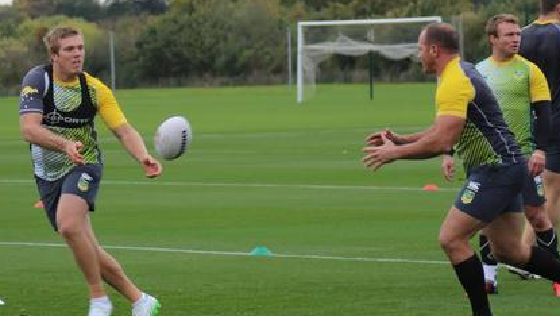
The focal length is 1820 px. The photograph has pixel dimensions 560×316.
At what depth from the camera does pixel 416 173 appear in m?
29.2

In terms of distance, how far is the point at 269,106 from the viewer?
71.6 metres

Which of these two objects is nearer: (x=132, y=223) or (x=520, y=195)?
(x=520, y=195)

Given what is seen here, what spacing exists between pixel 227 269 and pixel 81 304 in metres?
2.55

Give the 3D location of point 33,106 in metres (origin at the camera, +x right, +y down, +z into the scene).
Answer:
(-1.63, -0.34, 12.00)

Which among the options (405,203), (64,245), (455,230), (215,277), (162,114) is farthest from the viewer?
(162,114)

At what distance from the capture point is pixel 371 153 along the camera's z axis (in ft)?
35.4

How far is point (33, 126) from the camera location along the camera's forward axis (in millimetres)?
11900

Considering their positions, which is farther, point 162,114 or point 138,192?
point 162,114

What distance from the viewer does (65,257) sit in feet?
55.7

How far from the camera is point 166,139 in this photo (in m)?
12.6

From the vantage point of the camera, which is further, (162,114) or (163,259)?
(162,114)

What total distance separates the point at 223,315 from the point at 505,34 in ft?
9.86

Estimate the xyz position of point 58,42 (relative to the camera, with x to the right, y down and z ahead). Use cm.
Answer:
(-145, -76, 1191)

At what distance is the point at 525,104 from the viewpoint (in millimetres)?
13707

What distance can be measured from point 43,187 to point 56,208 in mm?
168

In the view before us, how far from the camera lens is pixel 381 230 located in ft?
63.4

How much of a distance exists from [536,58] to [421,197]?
31.2ft

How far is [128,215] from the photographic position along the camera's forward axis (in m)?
22.2

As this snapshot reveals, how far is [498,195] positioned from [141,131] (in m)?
39.7

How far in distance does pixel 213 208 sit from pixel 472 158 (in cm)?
1197

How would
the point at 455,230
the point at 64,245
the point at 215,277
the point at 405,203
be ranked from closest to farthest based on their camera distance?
the point at 455,230 → the point at 215,277 → the point at 64,245 → the point at 405,203

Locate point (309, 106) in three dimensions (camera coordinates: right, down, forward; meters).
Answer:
(1.14, -2.00, 70.20)
